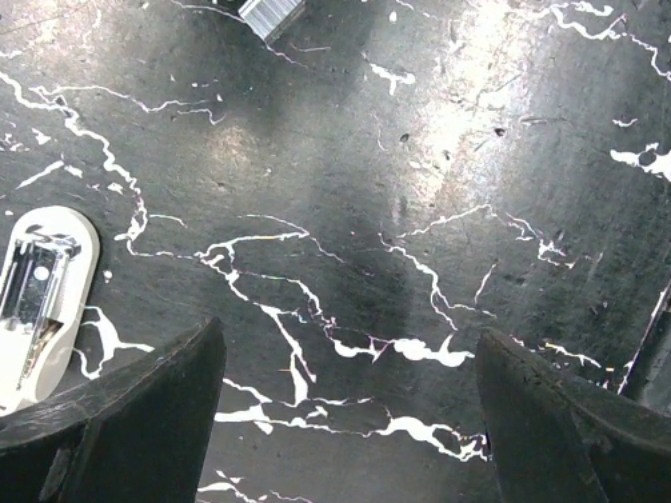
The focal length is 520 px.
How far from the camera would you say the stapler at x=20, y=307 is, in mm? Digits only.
176
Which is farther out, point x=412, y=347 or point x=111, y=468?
point x=412, y=347
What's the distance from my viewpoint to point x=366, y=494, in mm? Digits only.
213
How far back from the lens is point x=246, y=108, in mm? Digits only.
185
